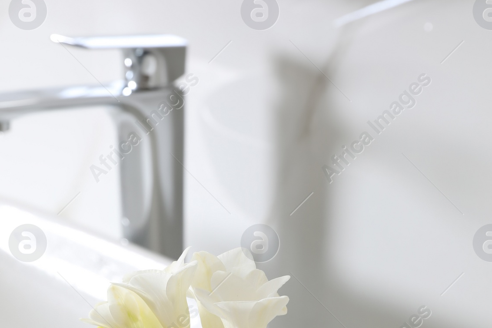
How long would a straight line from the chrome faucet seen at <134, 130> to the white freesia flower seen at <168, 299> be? 45.1 centimetres
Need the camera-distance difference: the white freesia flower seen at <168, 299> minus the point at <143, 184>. -44.2 centimetres
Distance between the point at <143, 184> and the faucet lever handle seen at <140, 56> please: 10.2 centimetres
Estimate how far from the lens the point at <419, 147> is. 100.7 centimetres
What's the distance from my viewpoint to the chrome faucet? 111.1 centimetres
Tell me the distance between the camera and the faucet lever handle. 108.7 centimetres
